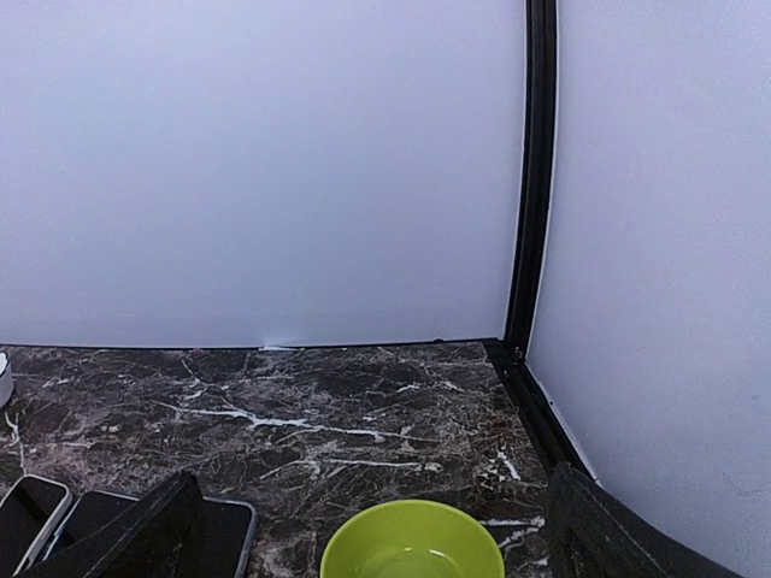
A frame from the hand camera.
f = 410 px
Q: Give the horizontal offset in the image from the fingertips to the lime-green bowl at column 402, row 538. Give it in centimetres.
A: right by 2.0 cm
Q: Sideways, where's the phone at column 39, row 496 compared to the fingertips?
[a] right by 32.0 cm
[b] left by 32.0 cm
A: b
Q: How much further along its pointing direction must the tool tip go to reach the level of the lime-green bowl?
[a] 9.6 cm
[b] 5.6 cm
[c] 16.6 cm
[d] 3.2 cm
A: a
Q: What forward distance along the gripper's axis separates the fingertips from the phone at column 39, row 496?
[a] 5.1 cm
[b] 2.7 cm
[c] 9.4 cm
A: c
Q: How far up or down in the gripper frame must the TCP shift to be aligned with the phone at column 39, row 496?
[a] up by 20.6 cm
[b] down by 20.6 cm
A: b
